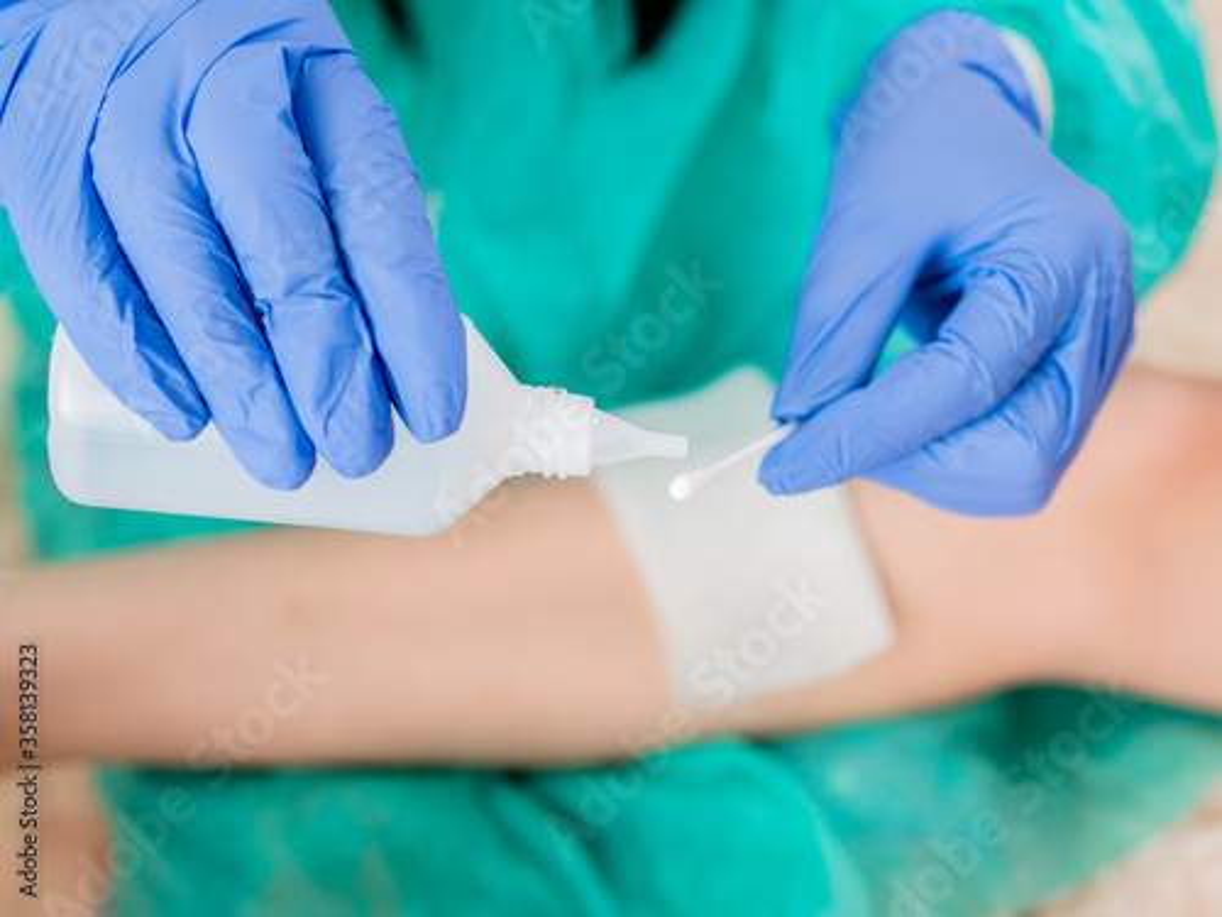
Q: Identify the one closer to the camera: the blue nitrile glove at (956,287) or the white plastic bottle at (328,497).
A. the blue nitrile glove B. the white plastic bottle
A: B. the white plastic bottle
Q: Give the range difference of the white gauze pad at (744,558) relative to the cotton swab at (724,465).
A. 3 cm B. 6 cm C. 12 cm
A: B. 6 cm
Q: Is the distance from the camera to the bottle nozzle at (631,441) greater than the distance to the spot at (1083,96)?
A. No B. Yes
A: A. No
Q: Where along the depth axis is the spot at (162,776), counting from the camera?
A. 42 cm B. 191 cm C. 90 cm
A: A. 42 cm
